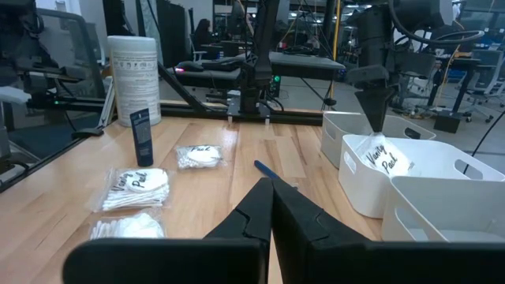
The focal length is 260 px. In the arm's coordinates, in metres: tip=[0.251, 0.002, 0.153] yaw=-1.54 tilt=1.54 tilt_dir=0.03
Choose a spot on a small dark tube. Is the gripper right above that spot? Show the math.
Small dark tube: at (140, 123)
Where the gripper would land: below the picture
Gap right in the picture ≈ -0.194 m
Gap up in the picture ≈ 0.323 m
Picture right, in the arm's axes = (cos(yaw), sin(yaw)) = (cos(-1.54), sin(-1.54)) = (0.031, -1.000)
Picture up, in the arm's axes = (-sin(yaw), cos(yaw)) = (1.000, 0.031)
Move = gap right × picture right + gap up × picture up = -0.194 × (0.031, -1.000) + 0.323 × (1.000, 0.031) = (0.317, 0.204) m
Target = tip + move = (0.251, 0.002) + (0.317, 0.204) = (0.568, 0.206) m
Length of the move = √(0.317² + 0.204²) = 0.377 m
Lined up (within 0.02 m)? 0.377 ≥ 0.02, so no
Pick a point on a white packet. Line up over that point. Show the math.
White packet: at (377, 152)
Where the gripper would land: below the picture
Gap right in the picture ≈ 0.213 m
Gap up in the picture ≈ 0.301 m
Picture right, in the arm's axes = (cos(yaw), sin(yaw)) = (cos(-1.54), sin(-1.54)) = (0.031, -1.000)
Picture up, in the arm's axes = (-sin(yaw), cos(yaw)) = (1.000, 0.031)
Move = gap right × picture right + gap up × picture up = 0.213 × (0.031, -1.000) + 0.301 × (1.000, 0.031) = (0.308, -0.204) m
Target = tip + move = (0.251, 0.002) + (0.308, -0.204) = (0.559, -0.202) m
Length of the move = √(0.308² + (-0.204)²) = 0.369 m
Already lined up (within 0.02 m)? 0.369 ≥ 0.02, so no
